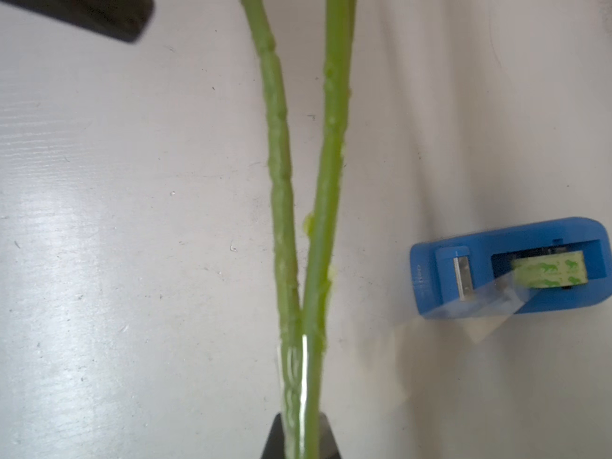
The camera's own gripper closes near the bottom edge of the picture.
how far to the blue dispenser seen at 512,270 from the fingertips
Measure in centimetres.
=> 17.6cm
